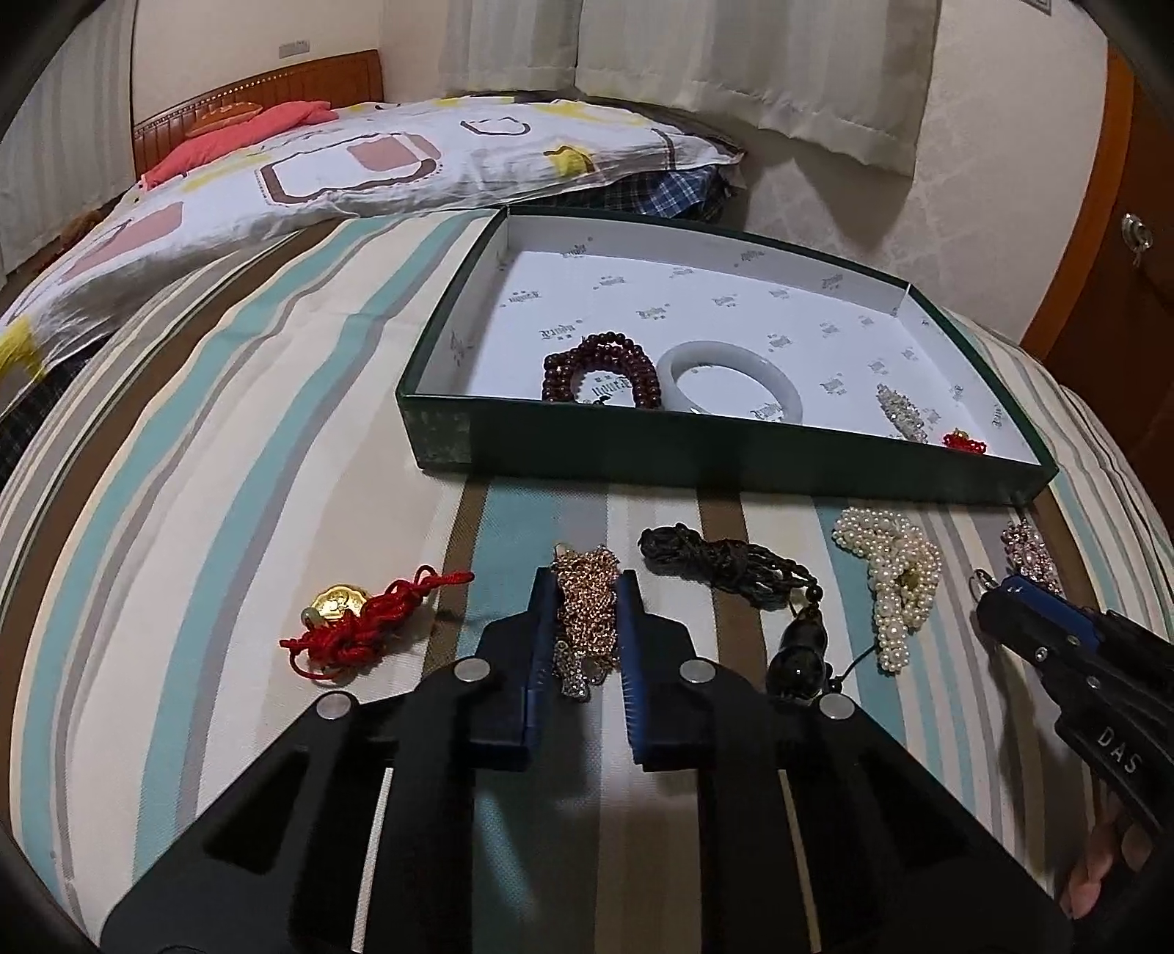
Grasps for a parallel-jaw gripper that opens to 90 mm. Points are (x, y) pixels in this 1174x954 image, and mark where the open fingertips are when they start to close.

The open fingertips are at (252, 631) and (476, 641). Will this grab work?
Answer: Yes

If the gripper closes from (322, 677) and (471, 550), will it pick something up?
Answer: No

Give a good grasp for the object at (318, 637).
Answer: [[344, 519], [419, 729]]

